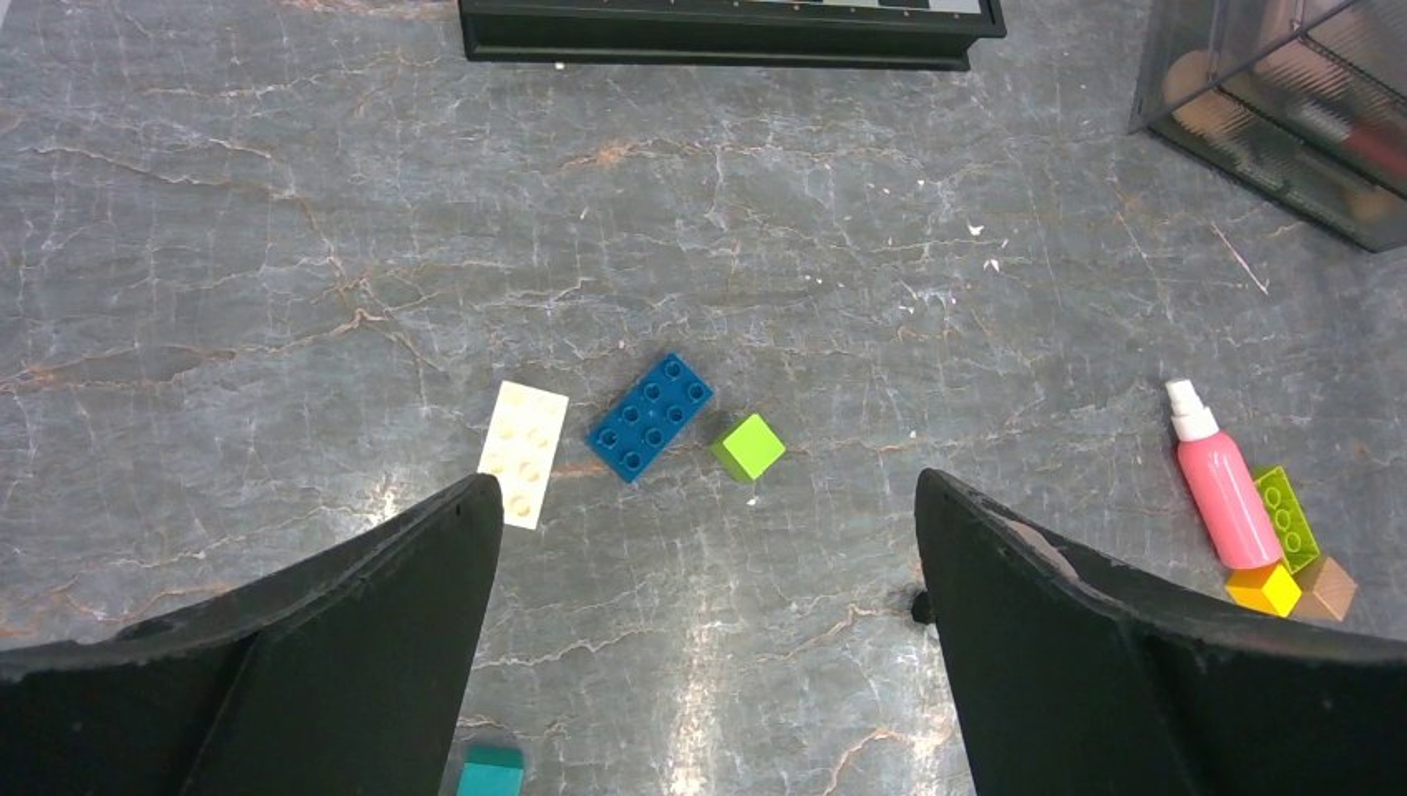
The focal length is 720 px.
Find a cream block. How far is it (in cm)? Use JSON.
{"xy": [525, 453], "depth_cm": 32.9}
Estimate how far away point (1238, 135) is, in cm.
48.7
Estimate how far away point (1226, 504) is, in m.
0.44
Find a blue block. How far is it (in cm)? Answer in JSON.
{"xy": [649, 417], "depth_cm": 36.0}
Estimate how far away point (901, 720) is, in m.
0.38
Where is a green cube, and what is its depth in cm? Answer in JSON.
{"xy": [750, 446], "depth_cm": 35.7}
